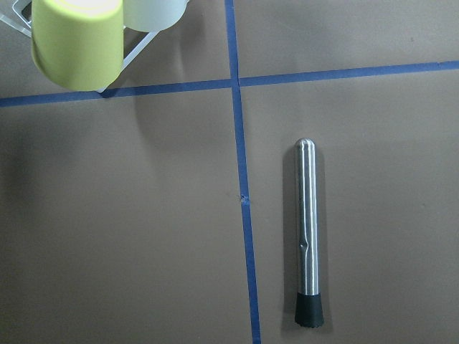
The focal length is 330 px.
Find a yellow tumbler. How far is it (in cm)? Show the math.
Position in the image: (77, 34)
Edges: (32, 45), (122, 45)
Apparent size = 122 - 32 = 90 px
Physical size: about 6.8 cm
Distance from the camera = focal length * physical size / apparent size = 330 * 6.8 / 90 = 24.9 cm
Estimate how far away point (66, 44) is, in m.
0.24
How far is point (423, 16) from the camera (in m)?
0.38
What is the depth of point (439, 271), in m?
0.39
